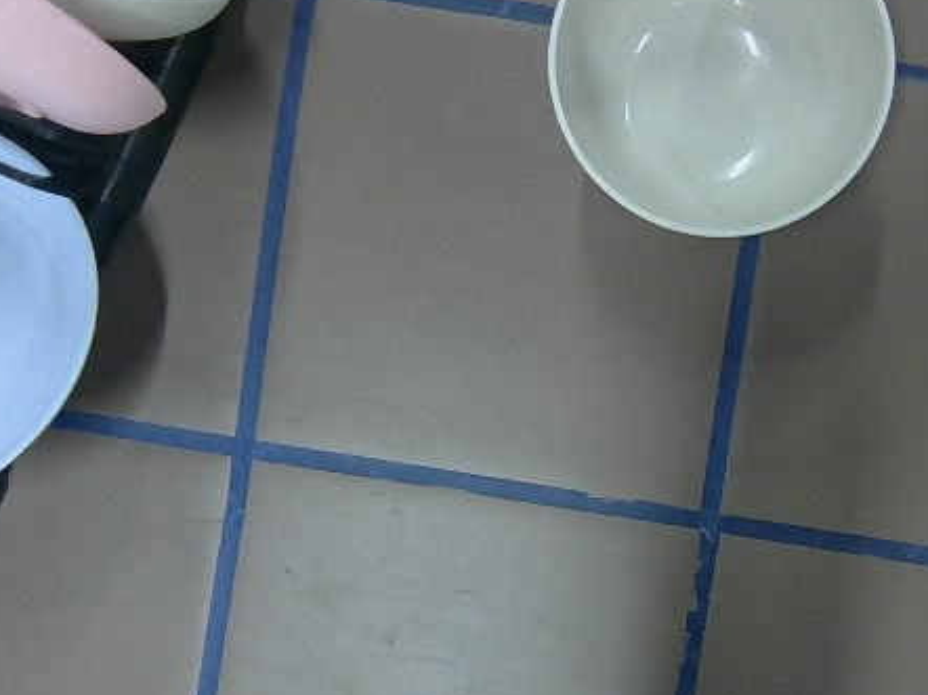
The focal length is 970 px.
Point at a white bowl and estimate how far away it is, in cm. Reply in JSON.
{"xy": [723, 38], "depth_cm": 48.0}
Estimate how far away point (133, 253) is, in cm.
49.7
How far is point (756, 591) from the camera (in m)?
0.499
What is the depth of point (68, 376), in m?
0.438
